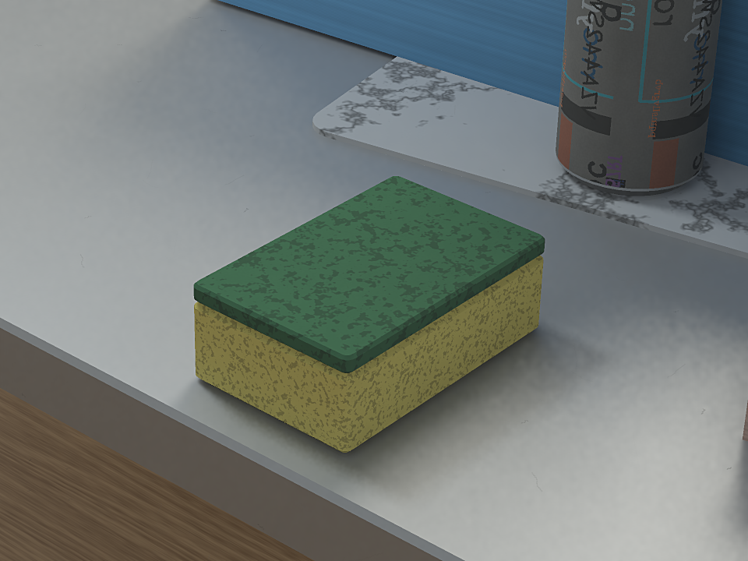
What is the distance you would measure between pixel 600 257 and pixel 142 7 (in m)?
0.266

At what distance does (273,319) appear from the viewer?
23.62 inches

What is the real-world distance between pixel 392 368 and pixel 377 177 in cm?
16.0

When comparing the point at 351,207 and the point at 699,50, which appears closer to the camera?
the point at 351,207

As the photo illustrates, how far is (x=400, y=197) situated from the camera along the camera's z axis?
665 mm

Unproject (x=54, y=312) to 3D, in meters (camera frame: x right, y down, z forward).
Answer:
(-0.102, 0.010, 0.665)

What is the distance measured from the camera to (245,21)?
865 millimetres

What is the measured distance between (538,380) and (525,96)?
19.6cm

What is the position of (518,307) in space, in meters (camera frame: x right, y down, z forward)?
(0.045, 0.008, 0.646)

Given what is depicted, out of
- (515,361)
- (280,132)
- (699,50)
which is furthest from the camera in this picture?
(280,132)

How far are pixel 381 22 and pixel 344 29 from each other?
0.064 ft

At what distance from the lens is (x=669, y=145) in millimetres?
725

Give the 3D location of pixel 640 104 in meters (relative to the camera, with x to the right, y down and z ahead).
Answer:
(0.091, -0.060, 0.714)

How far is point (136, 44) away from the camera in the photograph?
2.764 feet

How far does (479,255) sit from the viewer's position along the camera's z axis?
0.634 m

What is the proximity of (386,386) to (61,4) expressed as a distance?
0.338 metres

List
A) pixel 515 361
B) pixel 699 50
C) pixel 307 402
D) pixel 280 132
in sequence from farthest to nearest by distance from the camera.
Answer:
pixel 280 132 > pixel 699 50 > pixel 515 361 > pixel 307 402

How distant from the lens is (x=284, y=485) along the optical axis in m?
0.596

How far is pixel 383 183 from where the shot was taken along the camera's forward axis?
673 millimetres

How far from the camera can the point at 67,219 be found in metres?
0.717

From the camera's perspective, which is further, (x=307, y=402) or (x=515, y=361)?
(x=515, y=361)

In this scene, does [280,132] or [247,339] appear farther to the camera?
[280,132]

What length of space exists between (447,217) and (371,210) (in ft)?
0.079
